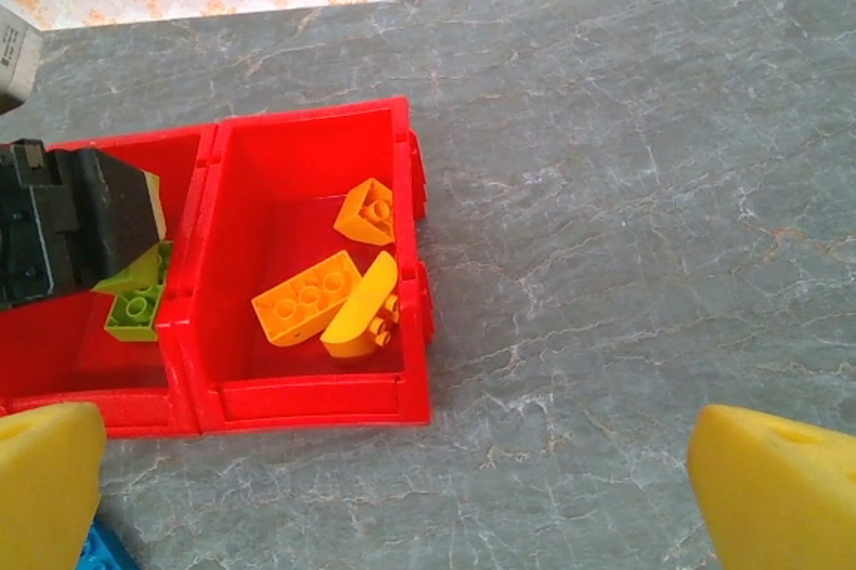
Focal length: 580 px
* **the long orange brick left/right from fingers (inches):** left: 2
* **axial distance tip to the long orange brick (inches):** 9
